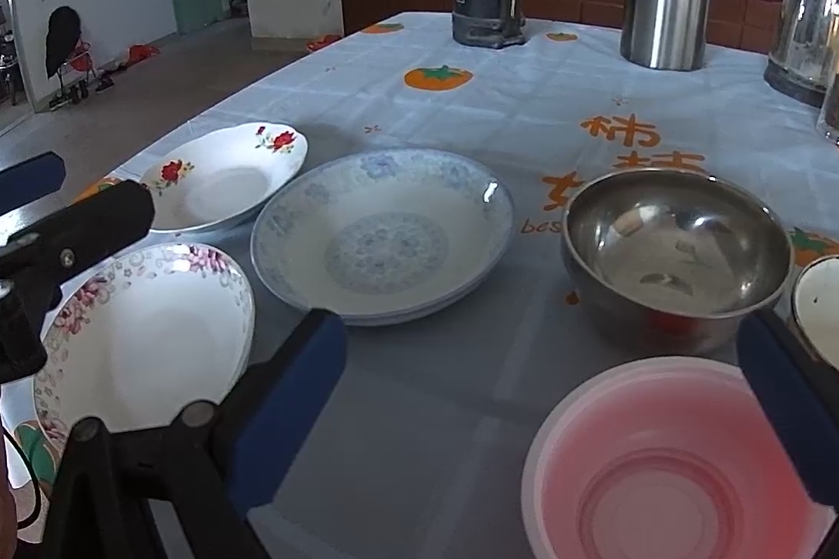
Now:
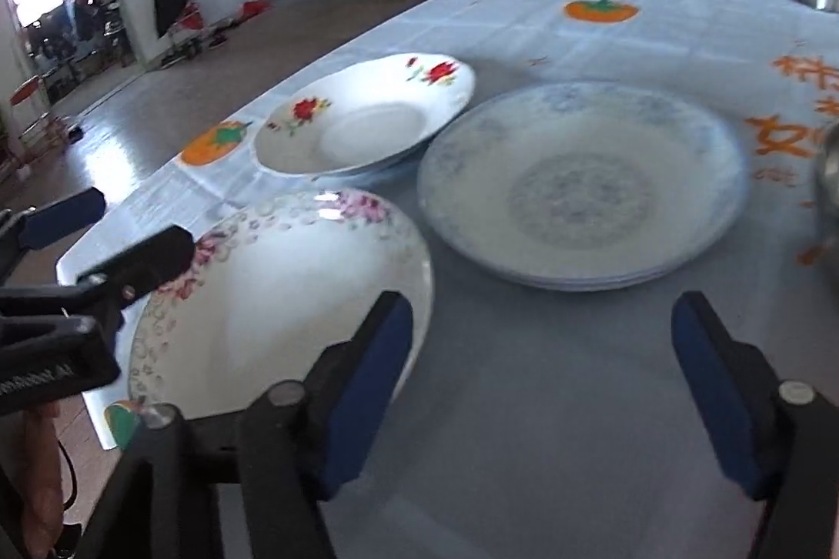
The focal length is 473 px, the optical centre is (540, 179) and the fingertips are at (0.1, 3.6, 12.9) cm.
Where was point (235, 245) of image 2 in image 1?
[113, 289]
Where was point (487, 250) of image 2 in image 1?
[302, 294]
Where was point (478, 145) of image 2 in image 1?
[305, 207]
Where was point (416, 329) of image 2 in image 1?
[239, 360]
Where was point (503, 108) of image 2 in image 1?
[328, 175]
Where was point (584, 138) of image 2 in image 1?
[393, 201]
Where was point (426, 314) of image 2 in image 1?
[248, 347]
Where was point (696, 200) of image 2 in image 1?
[477, 251]
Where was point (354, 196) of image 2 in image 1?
[203, 250]
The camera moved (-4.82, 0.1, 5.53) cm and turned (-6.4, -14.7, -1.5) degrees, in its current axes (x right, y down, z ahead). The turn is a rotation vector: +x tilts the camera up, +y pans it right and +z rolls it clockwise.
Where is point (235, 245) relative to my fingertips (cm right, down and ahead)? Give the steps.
Same point in image 1: (113, 289)
Lens distortion: too large to triangulate
Depth ≈ 23.6 cm
Right of the camera ≈ -18.0 cm
Down from the camera ≈ 3.9 cm
Offset = (right, down, depth) - fingertips = (-18.0, 3.9, 23.6) - (0.1, 3.6, 12.9) = (-18.1, 0.3, 10.7) cm
If I closed now, would that point be between the fingertips? no
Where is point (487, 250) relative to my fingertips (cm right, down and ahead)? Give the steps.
Same point in image 1: (302, 294)
Lens distortion: too large to triangulate
Depth ≈ 22.6 cm
Right of the camera = (x - centre x) × depth / focal length = (487 - 540) × 22.6 / 473 = -2.5 cm
Down from the camera = (y - centre y) × depth / focal length = (250 - 179) × 22.6 / 473 = 3.4 cm
Offset = (right, down, depth) - fingertips = (-2.5, 3.4, 22.6) - (0.1, 3.6, 12.9) = (-2.6, -0.2, 9.7) cm
If I closed now, would that point be between the fingertips? no
